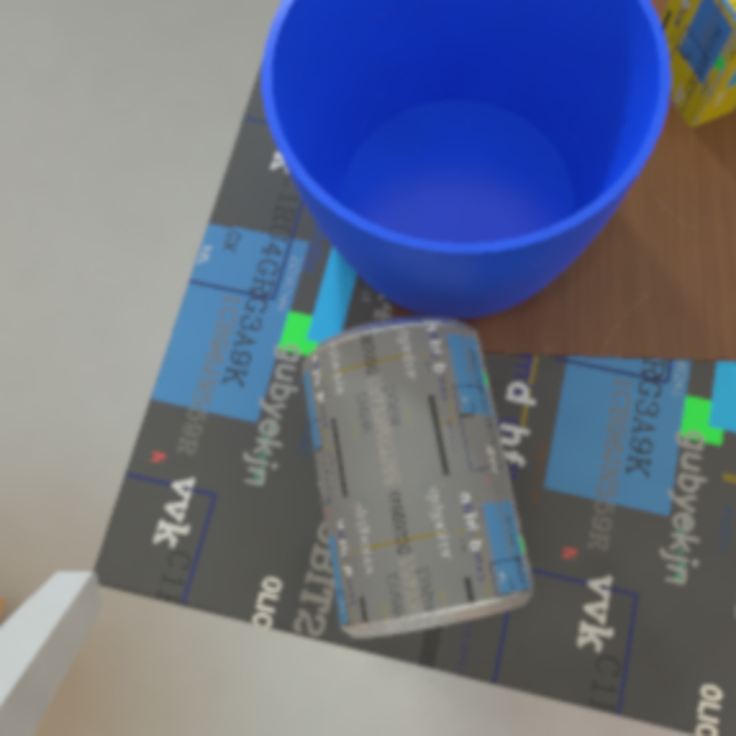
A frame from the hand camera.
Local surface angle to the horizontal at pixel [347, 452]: 37°
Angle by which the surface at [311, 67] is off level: 85°
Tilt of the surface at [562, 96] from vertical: 10°
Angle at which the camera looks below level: 74°
